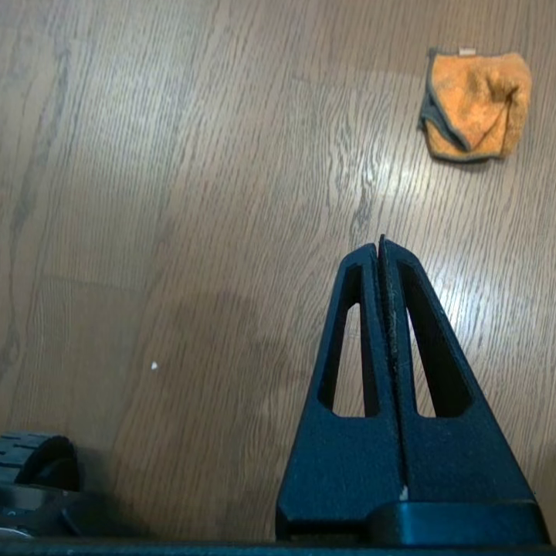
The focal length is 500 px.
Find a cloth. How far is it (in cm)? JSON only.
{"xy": [479, 86], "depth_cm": 58.0}
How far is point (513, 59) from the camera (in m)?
0.581
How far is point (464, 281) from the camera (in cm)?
59.9
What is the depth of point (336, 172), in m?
0.610
